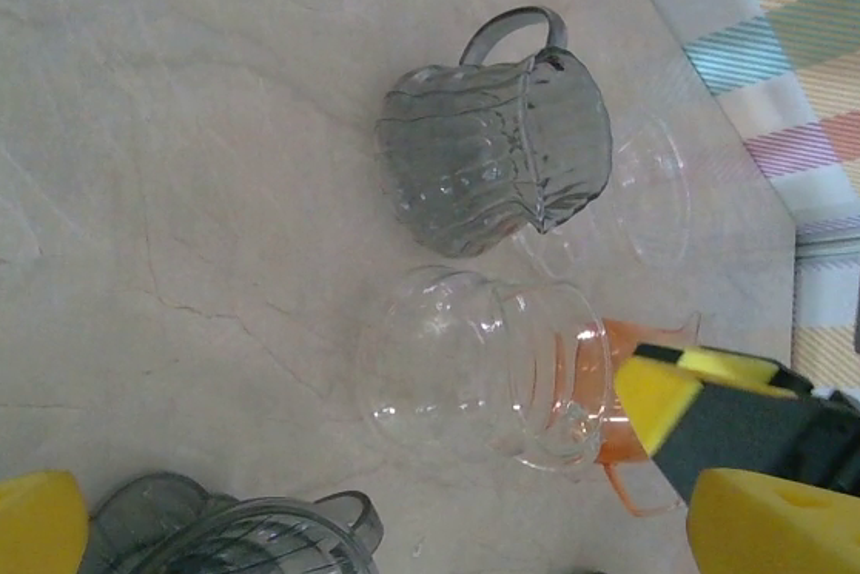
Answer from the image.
### Vertically, in the tool's frame, how far is it from the tool tip's line to the handle near (350, 506)?
Down by 9.9 centimetres.

### Range to the handle near (350, 506)?
~21.8 centimetres.

### Tell me whether the handle near (350, 506) sits left of the fingers.
Yep.

